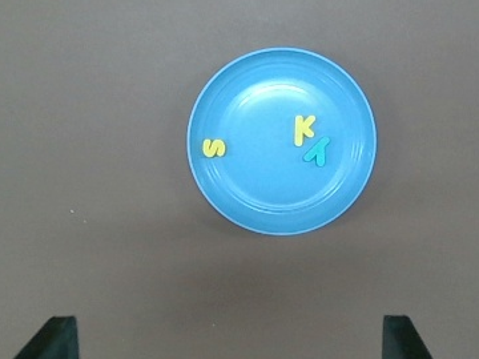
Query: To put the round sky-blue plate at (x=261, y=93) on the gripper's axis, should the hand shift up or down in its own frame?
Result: Shift up.
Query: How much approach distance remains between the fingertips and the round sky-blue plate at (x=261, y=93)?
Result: 39.5 cm ahead.
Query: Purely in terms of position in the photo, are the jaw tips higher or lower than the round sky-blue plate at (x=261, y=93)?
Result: The jaw tips are lower in the photo.
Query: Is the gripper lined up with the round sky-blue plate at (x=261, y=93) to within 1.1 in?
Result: no
